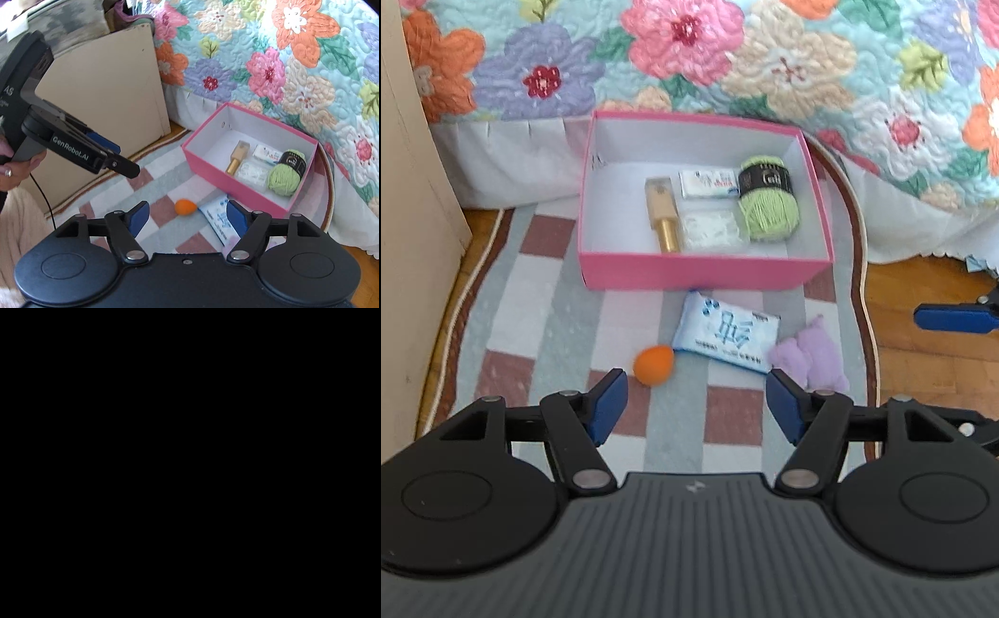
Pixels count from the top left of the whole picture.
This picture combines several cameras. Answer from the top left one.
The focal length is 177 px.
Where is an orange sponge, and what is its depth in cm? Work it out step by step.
Location: (185, 206)
Edges: (174, 206), (197, 206)
Size in pixels = 197 - 174 = 23 px
Actual size ≈ 5.3 cm
Distance from the camera = focal length × actual size / size in pixels = 177 × 5.3 / 23 = 40.8 cm
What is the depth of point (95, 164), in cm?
13.7
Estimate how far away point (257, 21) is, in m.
0.32
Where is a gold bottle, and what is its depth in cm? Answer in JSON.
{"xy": [237, 157], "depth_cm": 45.1}
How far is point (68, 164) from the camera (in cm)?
42.2
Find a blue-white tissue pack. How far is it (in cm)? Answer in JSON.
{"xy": [219, 219], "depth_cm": 37.8}
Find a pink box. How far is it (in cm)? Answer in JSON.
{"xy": [208, 171], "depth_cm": 40.1}
